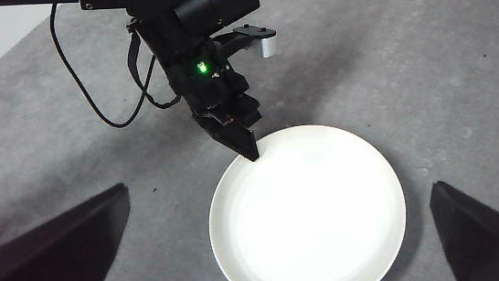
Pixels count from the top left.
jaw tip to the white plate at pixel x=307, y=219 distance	34.1 cm
